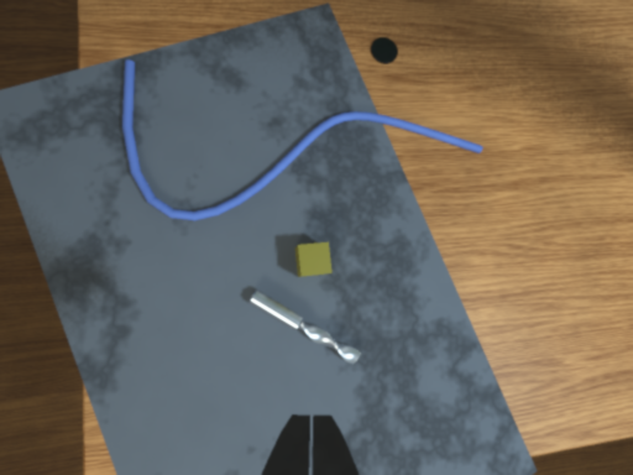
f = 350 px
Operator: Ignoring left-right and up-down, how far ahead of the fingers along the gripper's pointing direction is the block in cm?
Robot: 14.6 cm
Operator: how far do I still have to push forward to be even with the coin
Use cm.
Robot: 24.8 cm
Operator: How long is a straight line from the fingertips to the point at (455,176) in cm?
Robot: 25.8 cm
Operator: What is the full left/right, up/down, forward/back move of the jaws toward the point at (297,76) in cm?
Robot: 1.5 cm to the left, 15.1 cm up and 22.6 cm forward
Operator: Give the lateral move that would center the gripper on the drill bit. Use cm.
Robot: 1.3 cm to the left
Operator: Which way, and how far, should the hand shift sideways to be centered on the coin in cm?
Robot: 6.1 cm to the right
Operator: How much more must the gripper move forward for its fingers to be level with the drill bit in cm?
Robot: 13.7 cm
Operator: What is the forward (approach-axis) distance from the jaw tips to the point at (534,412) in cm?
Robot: 14.8 cm
